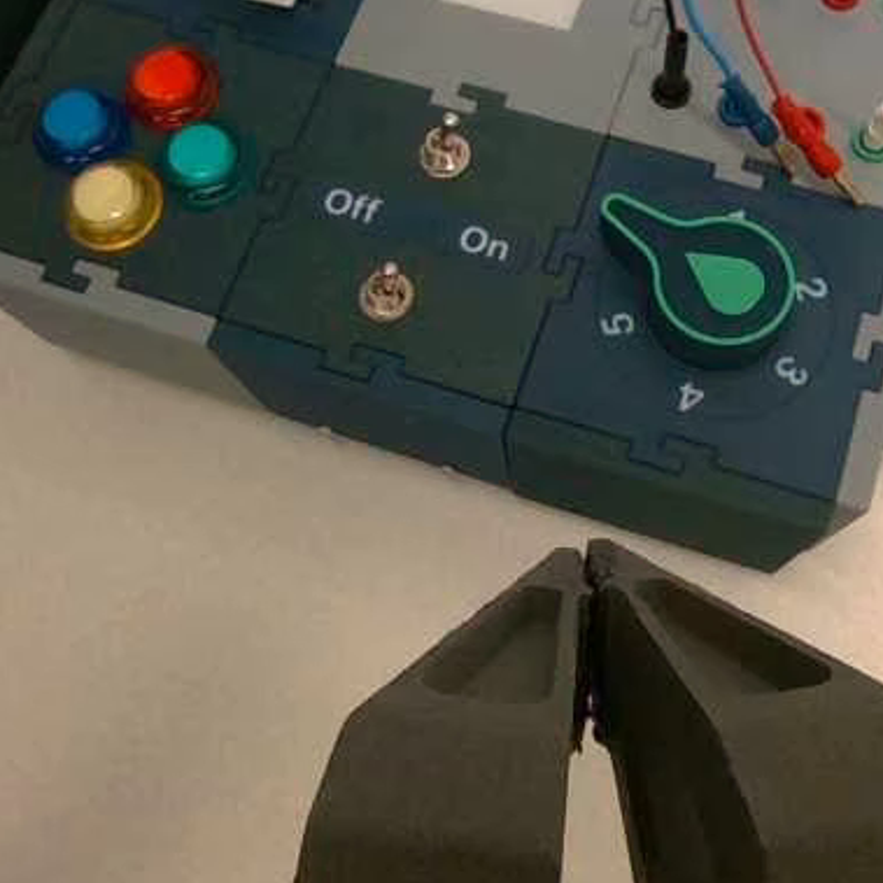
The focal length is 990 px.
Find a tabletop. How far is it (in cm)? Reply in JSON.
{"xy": [131, 616], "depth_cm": 37.2}
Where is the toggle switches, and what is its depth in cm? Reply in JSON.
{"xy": [448, 152], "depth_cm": 32.8}
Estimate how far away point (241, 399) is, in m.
0.371
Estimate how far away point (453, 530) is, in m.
0.377
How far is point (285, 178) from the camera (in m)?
0.328
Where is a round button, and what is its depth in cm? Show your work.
Pixel: (168, 85)
Edges: (129, 87), (215, 87)
Size in pixels = 215 - 129 = 86 px
Physical size ≈ 2.8 cm
Depth = focal length * physical size / size in pixels = 990 * 2.8 / 86 = 32.2 cm
